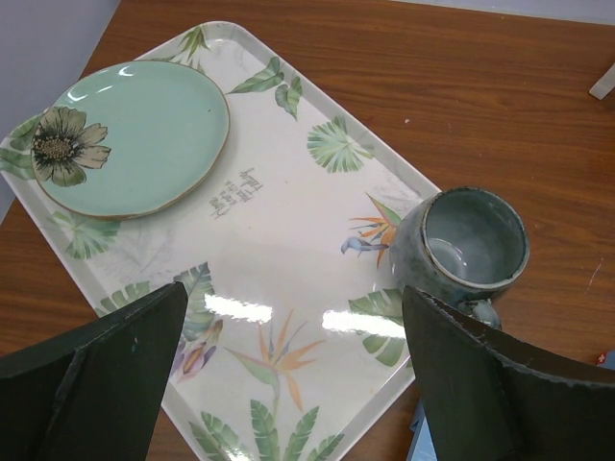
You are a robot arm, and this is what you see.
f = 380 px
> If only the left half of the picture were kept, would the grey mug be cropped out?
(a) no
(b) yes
b
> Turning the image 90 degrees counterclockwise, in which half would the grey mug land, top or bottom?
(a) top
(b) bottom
a
